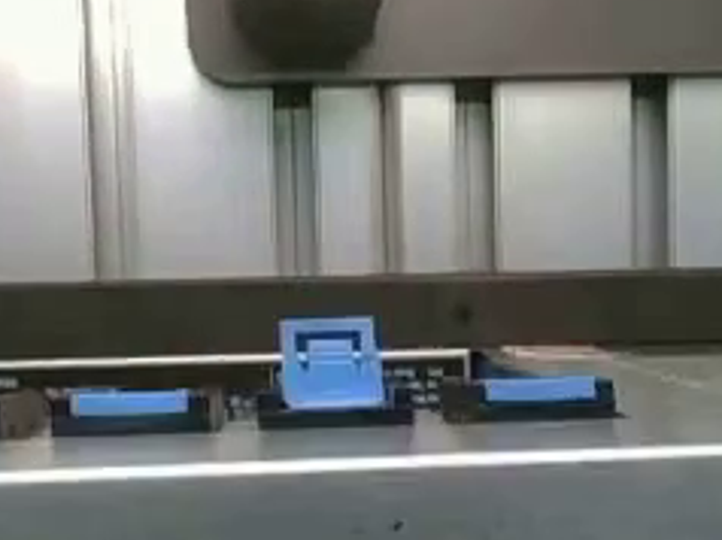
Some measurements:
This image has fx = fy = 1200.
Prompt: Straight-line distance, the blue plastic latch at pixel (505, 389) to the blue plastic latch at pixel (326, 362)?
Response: 2.3 centimetres

